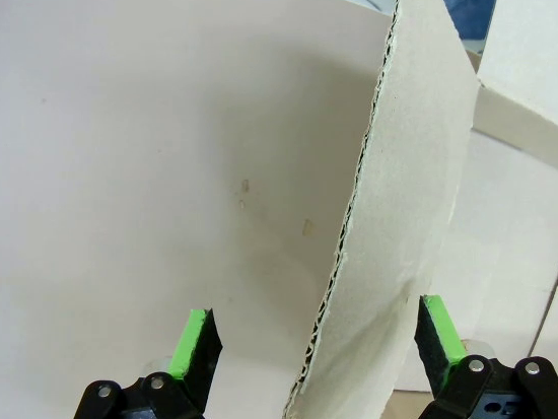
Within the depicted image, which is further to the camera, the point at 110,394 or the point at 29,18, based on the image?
the point at 29,18

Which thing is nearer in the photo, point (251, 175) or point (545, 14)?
point (545, 14)

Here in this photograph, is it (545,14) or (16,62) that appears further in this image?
(16,62)

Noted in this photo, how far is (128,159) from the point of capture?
0.884ft

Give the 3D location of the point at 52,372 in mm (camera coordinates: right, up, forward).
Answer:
(-222, -157, 285)

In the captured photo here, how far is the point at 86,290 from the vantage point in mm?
279

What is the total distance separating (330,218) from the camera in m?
0.286

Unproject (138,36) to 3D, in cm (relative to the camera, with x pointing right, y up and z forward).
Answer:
(-11.4, 13.9, 25.8)

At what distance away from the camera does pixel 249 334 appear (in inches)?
11.55

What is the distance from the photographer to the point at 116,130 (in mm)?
266

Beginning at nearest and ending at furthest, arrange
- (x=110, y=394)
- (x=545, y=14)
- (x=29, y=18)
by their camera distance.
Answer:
(x=110, y=394)
(x=545, y=14)
(x=29, y=18)

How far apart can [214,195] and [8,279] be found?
215 millimetres

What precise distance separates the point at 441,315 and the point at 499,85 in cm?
14.5

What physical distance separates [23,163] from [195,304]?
0.633ft

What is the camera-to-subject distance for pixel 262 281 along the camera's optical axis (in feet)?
0.947

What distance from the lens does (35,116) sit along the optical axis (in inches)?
10.16

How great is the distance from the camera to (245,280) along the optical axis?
28.8 cm

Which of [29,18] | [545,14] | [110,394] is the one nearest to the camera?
[110,394]

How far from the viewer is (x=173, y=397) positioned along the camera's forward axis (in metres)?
0.086

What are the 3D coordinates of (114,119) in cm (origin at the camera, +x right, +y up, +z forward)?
(-13.1, 7.1, 26.5)

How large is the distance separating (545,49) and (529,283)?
0.242 metres

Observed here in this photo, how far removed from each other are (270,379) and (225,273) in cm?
10.6

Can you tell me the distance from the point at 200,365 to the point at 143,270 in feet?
0.622
